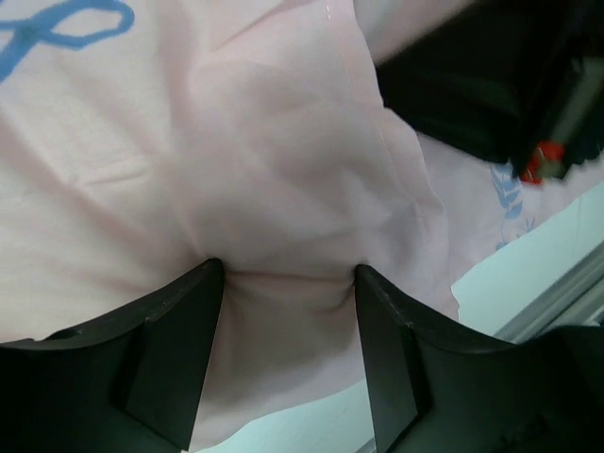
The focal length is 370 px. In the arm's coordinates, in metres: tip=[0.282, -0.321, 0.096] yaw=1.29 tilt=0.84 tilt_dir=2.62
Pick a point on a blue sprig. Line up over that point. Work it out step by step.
Blue sprig: at (505, 193)
Spot straight below the gripper: (283, 268)
Offset right in the picture ~ 0.165 m
Offset up in the picture ~ 0.033 m
Picture right, in the arm's axes = (cos(yaw), sin(yaw)) = (cos(1.29), sin(1.29)) = (0.277, 0.961)
Picture up, in the arm's axes = (-sin(yaw), cos(yaw)) = (-0.961, 0.277)
Move = offset right * picture right + offset up * picture up = 0.165 * (0.277, 0.961) + 0.033 * (-0.961, 0.277) = (0.014, 0.168) m
New position = tip + move = (0.282, -0.321) + (0.014, 0.168) = (0.296, -0.153) m
Length of the move = sqrt(0.014**2 + 0.168**2) = 0.169 m
Lined up before the move (within 0.02 m)? 0.169 >= 0.02, so no
